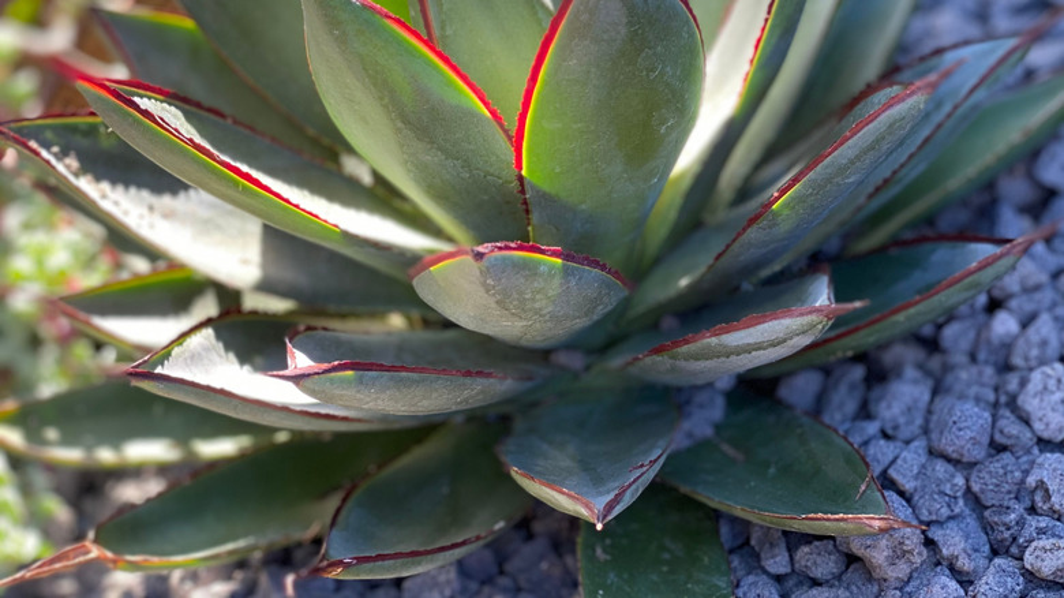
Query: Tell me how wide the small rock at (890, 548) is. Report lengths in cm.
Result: 2.2cm.
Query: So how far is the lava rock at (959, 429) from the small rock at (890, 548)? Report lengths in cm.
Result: 6.1cm.
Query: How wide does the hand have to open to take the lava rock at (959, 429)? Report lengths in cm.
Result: 2.3cm.
